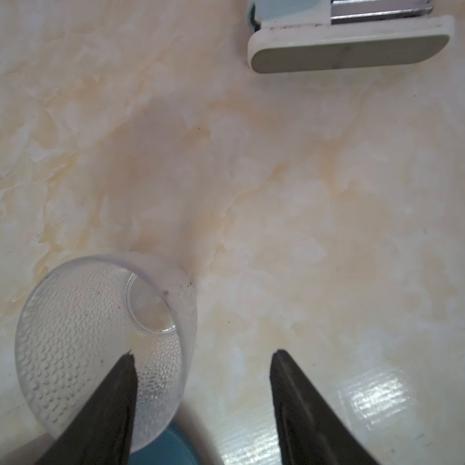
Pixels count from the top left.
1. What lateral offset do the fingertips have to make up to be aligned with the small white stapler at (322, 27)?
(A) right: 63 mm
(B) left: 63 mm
A
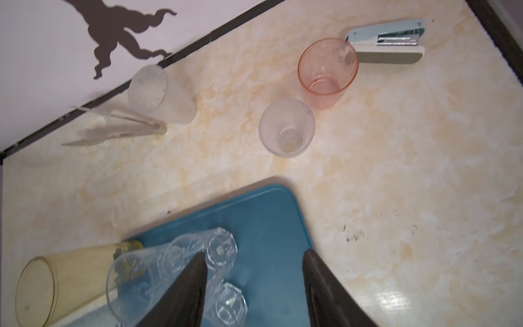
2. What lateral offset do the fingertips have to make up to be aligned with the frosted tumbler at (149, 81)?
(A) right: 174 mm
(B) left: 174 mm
B
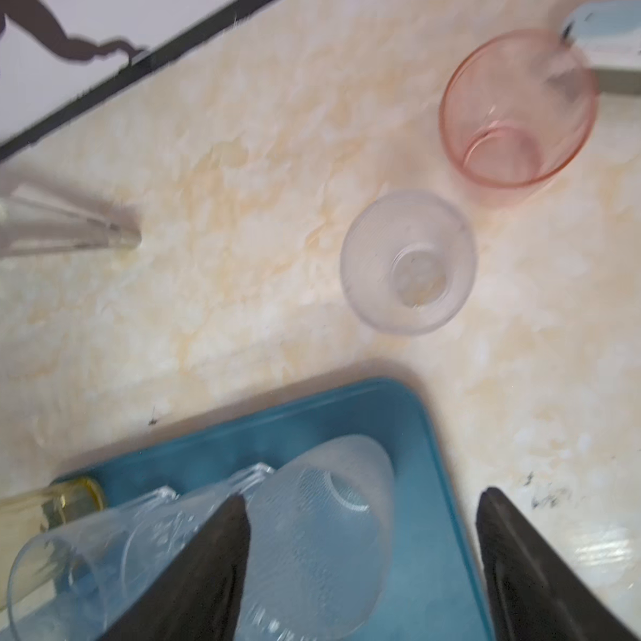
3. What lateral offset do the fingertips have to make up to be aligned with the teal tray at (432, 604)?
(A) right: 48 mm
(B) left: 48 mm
A
